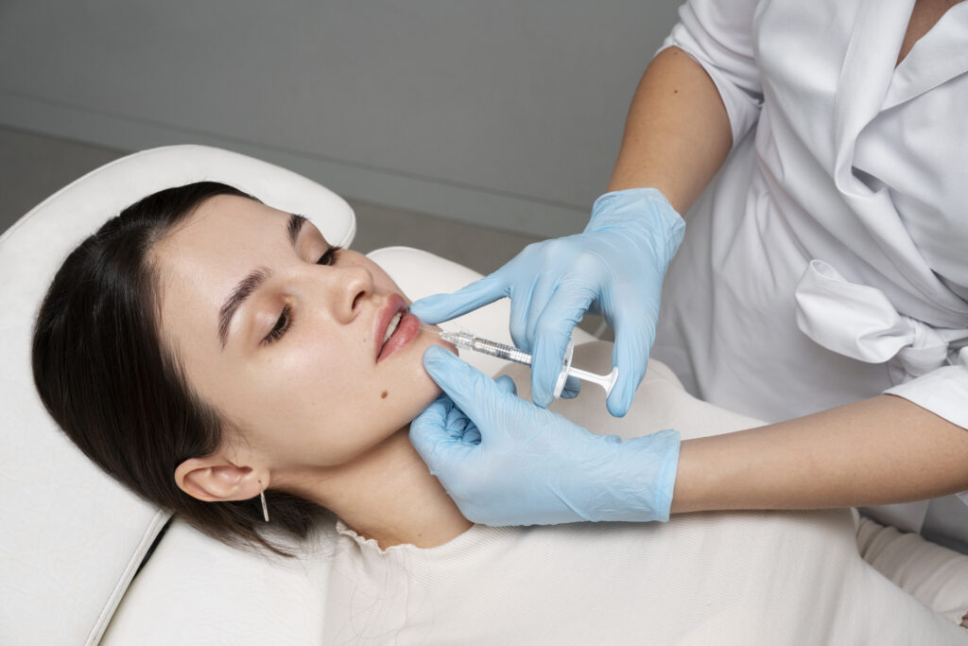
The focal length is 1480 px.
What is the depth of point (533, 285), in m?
0.890
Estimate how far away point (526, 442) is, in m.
0.883
